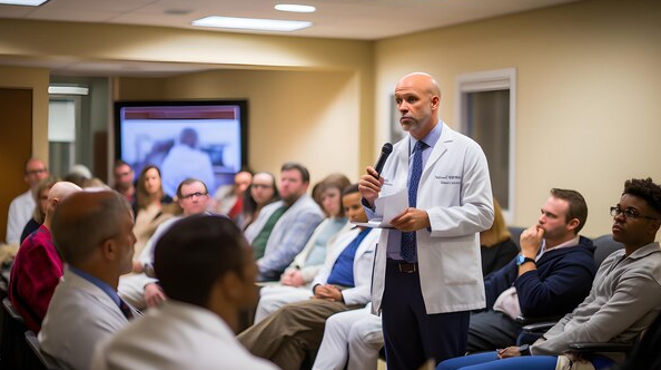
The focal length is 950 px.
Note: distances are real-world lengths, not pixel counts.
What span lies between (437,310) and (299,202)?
328 cm

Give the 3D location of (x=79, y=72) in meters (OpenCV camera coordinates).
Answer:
(-3.26, -1.45, 12.39)

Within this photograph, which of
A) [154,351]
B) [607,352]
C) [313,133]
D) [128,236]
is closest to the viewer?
[154,351]

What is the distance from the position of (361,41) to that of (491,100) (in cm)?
172

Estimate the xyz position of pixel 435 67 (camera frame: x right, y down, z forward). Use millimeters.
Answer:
(862, -963, 7808)

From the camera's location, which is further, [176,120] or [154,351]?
[176,120]

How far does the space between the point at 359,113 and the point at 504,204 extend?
189 cm

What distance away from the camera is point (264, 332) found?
5.51 meters

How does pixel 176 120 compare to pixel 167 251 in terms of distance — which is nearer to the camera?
pixel 167 251

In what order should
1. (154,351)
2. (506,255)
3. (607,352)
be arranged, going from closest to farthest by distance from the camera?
(154,351), (607,352), (506,255)

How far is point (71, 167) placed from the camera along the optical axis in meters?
13.1

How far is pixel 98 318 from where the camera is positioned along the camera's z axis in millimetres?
2648

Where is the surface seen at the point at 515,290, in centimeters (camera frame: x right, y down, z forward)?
(92, 52, 470)

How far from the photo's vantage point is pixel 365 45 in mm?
8627

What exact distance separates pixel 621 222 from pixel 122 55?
16.1 feet

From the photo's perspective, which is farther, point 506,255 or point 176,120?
point 176,120

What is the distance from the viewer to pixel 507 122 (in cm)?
720

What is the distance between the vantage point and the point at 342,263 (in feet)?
19.1

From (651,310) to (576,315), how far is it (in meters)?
0.41

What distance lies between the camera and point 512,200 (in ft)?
22.9

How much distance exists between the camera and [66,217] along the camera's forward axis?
277cm

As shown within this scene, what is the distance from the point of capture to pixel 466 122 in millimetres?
7591

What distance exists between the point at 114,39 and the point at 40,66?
319 cm
